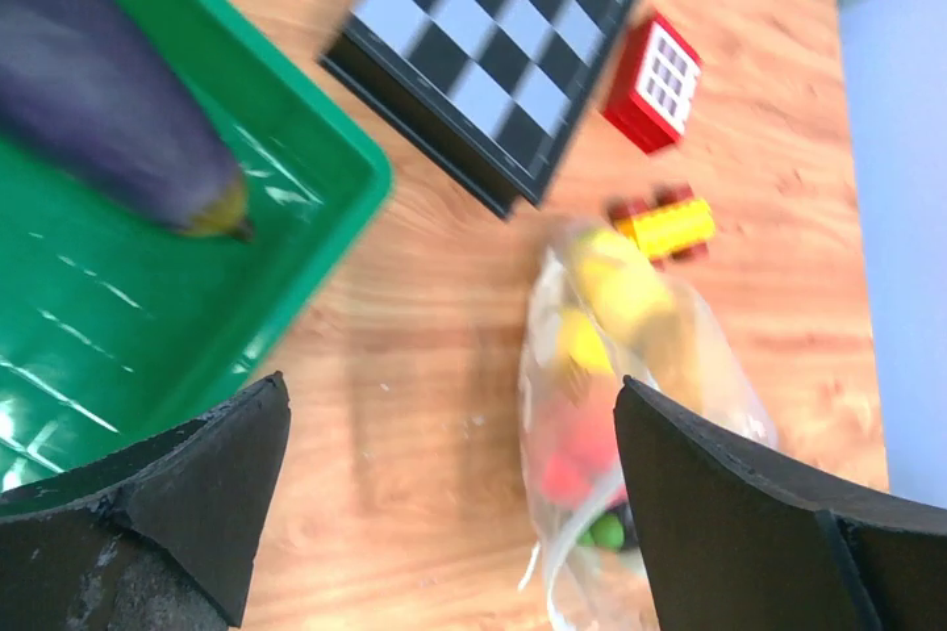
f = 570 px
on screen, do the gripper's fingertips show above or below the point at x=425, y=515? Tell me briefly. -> The gripper's fingertips appear above the point at x=425, y=515 in the frame.
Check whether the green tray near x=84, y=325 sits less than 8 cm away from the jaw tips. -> no
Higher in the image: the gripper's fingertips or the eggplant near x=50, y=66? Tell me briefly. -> In the image, the eggplant near x=50, y=66 appears higher than the gripper's fingertips.
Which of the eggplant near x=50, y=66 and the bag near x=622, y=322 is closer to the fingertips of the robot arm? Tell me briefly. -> Closest is the eggplant.
